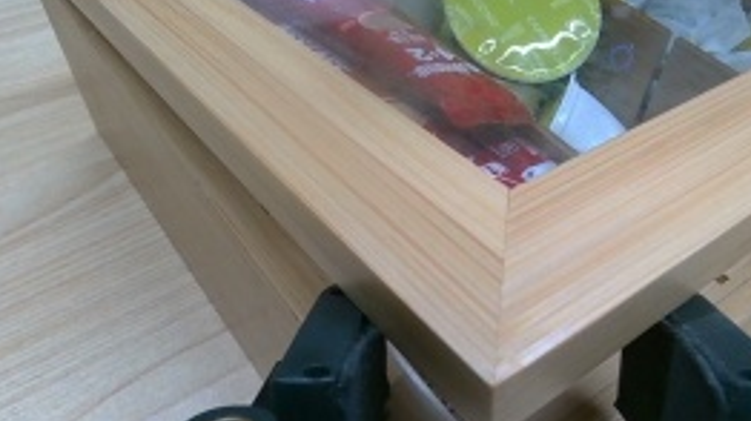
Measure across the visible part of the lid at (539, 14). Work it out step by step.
Real size: about 5.3 cm
Endpoints: (445, 14), (600, 14)
Size in the image = 600 - 445 = 155 px
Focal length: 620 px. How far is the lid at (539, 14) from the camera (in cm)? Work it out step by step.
Depth = focal length * real size / size in the image = 620 * 5.3 / 155 = 21.2 cm
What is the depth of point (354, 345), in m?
0.07
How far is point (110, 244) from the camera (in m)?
0.22
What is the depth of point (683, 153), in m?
0.09
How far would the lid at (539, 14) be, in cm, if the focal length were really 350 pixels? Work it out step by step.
Depth = focal length * real size / size in the image = 350 * 5.3 / 155 = 12.0 cm
